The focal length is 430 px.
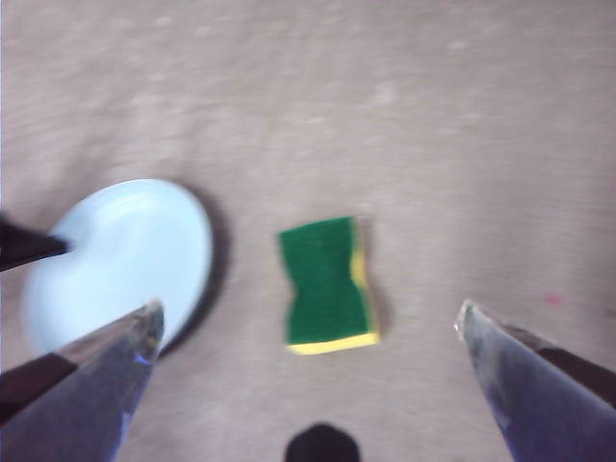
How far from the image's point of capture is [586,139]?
14.17 inches

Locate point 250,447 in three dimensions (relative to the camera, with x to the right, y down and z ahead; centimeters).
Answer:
(-5.0, 16.8, 33.6)

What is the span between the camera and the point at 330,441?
0.32 meters

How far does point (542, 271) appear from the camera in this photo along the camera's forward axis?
0.33m

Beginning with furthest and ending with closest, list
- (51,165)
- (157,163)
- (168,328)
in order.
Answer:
(51,165) > (157,163) > (168,328)

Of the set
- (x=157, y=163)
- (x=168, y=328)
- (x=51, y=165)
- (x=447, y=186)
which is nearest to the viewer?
(x=168, y=328)

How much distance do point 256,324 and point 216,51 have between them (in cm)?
36.9

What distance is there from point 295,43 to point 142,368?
0.49 m

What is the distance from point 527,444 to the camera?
0.316 ft

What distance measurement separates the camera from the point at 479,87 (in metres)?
0.41

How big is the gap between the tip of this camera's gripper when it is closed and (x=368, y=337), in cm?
19.7

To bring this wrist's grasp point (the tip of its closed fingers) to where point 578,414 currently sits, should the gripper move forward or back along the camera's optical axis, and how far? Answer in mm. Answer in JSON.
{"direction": "back", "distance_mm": 53}

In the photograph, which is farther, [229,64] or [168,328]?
[229,64]

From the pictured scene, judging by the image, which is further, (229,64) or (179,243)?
(229,64)

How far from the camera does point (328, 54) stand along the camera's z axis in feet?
1.62

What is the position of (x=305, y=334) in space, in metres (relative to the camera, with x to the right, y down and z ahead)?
(-0.008, 0.079, 0.325)

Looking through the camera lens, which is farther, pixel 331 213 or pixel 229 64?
pixel 229 64

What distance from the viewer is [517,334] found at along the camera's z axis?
0.355ft

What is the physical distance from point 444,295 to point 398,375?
0.07 meters

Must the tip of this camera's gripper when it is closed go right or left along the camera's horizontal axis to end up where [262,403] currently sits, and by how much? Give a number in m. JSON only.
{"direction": "left", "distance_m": 0.042}

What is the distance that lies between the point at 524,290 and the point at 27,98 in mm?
704

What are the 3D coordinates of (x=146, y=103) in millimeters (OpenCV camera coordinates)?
(-215, -161, 556)

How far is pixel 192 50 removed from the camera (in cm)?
57.6

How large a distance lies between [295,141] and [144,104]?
23.1cm

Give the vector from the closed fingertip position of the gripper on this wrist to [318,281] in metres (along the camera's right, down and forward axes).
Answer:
(0.002, 0.015, 0.209)

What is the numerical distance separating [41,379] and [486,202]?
34.5cm

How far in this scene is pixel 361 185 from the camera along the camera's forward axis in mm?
407
